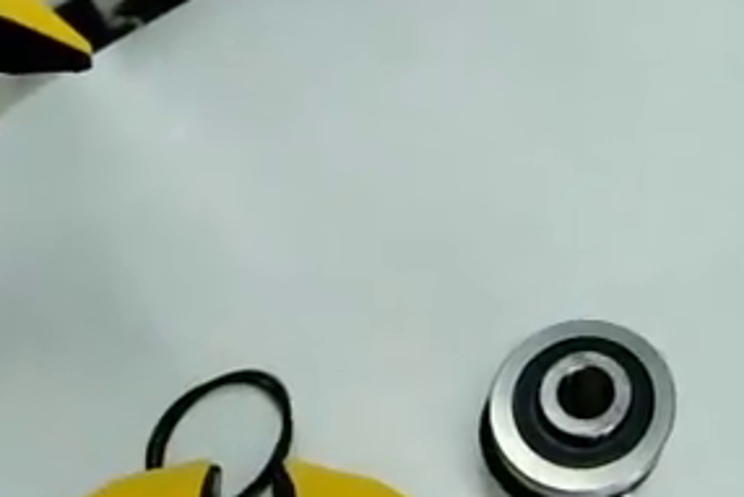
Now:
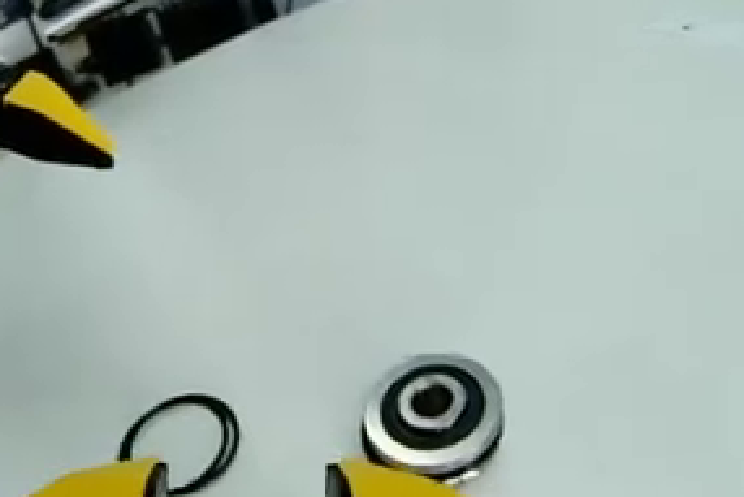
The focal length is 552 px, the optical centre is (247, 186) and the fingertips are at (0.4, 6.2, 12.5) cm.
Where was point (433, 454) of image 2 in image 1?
[588, 475]
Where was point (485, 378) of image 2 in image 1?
[651, 359]
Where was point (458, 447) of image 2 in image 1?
[618, 466]
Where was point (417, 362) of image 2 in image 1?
[558, 334]
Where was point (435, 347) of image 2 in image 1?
[562, 314]
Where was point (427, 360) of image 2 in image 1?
[573, 331]
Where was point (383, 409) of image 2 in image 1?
[517, 402]
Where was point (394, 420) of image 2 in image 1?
[532, 418]
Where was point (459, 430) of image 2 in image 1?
[620, 439]
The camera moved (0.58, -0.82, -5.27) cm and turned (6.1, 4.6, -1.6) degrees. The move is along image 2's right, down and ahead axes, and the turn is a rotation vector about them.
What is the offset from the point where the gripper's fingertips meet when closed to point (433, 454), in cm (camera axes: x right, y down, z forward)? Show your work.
Same point in image 1: (588, 475)
Lens distortion: too large to triangulate
Depth by eye ≈ 13.1 cm
Right of the camera ≈ 5.0 cm
Down from the camera ≈ 7.2 cm
Offset = (right, down, depth) - fingertips = (5.0, 7.2, 13.1) - (0.4, 6.2, 12.5) = (4.6, 1.0, 0.6) cm
Between the fingers? maybe
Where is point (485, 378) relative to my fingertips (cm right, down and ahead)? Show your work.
Same point in image 1: (651, 359)
Lens distortion: too large to triangulate
Depth by eye ≈ 14.5 cm
Right of the camera ≈ 7.0 cm
Down from the camera ≈ 5.7 cm
Offset = (right, down, depth) - fingertips = (7.0, 5.7, 14.5) - (0.4, 6.2, 12.5) = (6.6, -0.5, 2.0) cm
Between the fingers? no
